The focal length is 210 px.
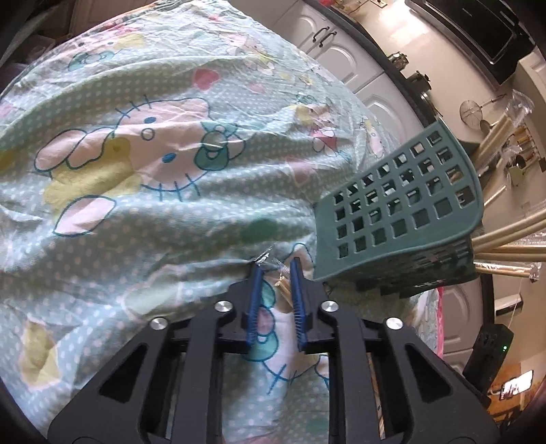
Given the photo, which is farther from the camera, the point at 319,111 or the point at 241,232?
the point at 319,111

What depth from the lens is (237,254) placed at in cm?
11.1

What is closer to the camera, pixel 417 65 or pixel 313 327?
pixel 313 327

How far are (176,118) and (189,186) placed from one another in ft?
0.168

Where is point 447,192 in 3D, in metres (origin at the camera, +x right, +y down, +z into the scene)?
(0.091, -0.013, 0.081)

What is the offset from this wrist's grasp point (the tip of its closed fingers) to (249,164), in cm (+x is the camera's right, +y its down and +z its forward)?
(-1.6, -7.1, 1.2)

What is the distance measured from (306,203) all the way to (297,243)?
4.3 cm

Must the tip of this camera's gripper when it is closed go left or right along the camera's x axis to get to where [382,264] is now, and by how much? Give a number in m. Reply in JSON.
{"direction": "right", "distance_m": 0.068}

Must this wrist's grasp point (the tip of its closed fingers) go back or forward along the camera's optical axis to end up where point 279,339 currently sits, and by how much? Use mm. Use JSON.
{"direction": "back", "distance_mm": 26}

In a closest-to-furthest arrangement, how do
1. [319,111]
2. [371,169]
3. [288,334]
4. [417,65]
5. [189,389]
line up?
[189,389] → [288,334] → [371,169] → [319,111] → [417,65]

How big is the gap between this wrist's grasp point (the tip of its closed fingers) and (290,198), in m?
0.058

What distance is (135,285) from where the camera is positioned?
0.241ft

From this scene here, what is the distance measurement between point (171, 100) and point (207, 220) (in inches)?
3.65

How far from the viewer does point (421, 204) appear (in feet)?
0.309

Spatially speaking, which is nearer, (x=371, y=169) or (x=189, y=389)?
(x=189, y=389)

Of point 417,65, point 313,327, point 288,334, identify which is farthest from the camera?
point 417,65

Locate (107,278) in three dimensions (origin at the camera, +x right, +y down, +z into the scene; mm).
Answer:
(-71, 26, 67)

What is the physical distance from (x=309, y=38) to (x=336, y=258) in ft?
3.968

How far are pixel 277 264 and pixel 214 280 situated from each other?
1.64 inches

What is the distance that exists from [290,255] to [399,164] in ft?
0.309

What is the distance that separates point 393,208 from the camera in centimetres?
11.1

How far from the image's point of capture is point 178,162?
0.358 feet

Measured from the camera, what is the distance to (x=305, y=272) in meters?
0.138

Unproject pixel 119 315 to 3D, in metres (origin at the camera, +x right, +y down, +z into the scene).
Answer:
(-0.064, 0.041, 0.064)

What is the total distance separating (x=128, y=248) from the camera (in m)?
0.078

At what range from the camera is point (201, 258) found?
99 millimetres

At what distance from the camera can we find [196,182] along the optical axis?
11.4 centimetres
